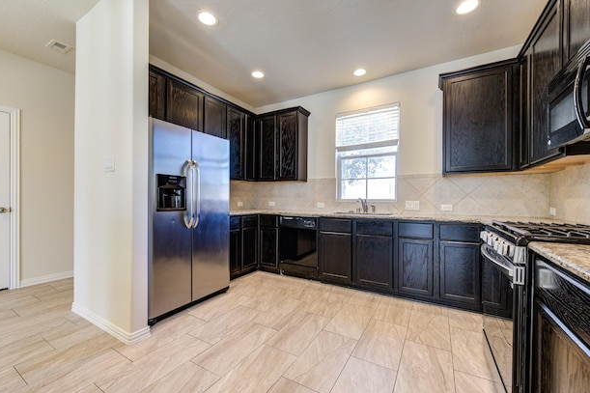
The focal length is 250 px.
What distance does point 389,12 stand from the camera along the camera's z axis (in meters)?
2.28

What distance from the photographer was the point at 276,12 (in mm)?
2317

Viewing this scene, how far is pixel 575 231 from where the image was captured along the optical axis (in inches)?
51.6

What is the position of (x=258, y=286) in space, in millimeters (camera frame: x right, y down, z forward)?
(-466, 1143, 3121)

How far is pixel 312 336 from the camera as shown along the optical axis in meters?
2.00

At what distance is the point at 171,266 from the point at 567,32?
11.2 feet

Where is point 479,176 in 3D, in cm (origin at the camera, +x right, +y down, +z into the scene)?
(216, -24, 287)

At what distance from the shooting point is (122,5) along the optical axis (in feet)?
6.64

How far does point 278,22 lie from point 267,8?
0.68 ft

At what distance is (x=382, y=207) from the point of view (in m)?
3.44

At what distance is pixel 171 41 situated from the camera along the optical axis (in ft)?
8.98

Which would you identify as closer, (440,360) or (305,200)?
(440,360)

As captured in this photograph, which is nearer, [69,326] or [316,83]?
[69,326]

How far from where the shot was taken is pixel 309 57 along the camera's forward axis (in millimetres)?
3025

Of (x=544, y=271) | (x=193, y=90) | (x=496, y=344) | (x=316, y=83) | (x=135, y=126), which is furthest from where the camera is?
(x=316, y=83)

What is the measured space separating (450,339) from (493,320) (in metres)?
0.56

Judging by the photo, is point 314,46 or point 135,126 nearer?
point 135,126

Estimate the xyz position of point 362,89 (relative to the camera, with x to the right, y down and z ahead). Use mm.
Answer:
(1005, -1590, 3654)

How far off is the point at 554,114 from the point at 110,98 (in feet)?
10.9

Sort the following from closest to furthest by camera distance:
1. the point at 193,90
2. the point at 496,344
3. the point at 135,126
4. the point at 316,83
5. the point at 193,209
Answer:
the point at 496,344
the point at 135,126
the point at 193,209
the point at 193,90
the point at 316,83

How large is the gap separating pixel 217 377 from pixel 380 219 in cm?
215

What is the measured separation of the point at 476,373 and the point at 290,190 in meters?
3.20

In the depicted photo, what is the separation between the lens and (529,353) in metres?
1.10
